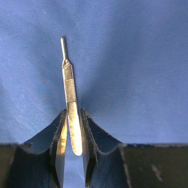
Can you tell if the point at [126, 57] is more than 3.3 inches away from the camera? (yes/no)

Yes

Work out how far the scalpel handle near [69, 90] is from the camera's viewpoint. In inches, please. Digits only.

6

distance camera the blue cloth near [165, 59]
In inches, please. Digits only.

5

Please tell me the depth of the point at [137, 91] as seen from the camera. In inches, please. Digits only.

6

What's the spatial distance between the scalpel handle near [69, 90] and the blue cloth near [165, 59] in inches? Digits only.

3

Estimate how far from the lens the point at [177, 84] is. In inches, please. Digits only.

6

